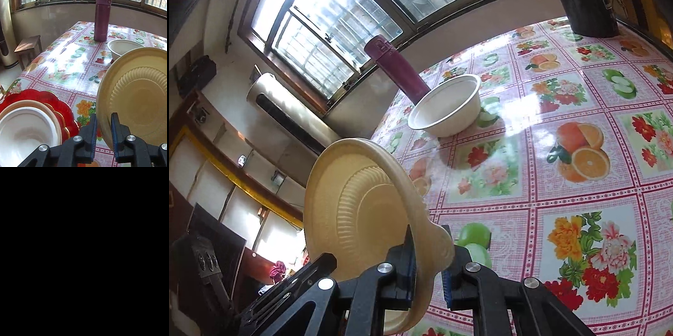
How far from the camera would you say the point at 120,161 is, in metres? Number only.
0.060
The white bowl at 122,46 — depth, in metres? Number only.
0.393
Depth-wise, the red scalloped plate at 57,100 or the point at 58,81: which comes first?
red scalloped plate at 57,100
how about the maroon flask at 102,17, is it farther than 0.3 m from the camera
Yes
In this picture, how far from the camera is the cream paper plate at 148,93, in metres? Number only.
0.144
